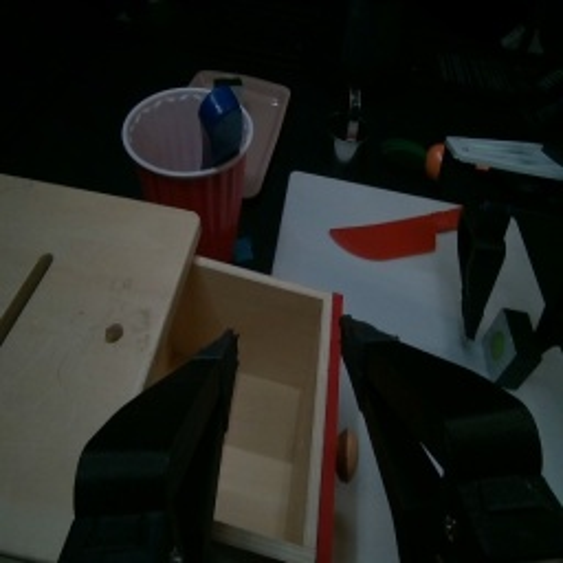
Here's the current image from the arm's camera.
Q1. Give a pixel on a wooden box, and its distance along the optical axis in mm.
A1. [89, 265], 176 millimetres

